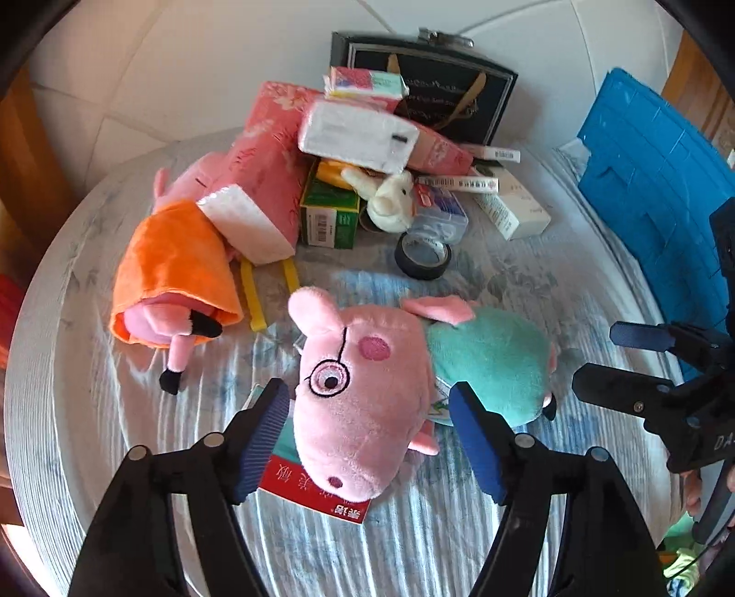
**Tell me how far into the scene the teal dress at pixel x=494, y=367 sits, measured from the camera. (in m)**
About 0.146 metres.

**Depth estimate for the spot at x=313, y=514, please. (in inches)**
I'd say 6.4 inches.

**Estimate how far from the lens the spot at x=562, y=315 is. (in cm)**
Depth: 27.2 centimetres.

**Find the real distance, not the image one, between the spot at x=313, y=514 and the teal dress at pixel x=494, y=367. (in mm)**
They're about 160 millimetres apart.

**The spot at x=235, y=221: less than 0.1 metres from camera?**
No

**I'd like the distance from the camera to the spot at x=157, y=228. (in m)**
Looks like 0.161 metres.

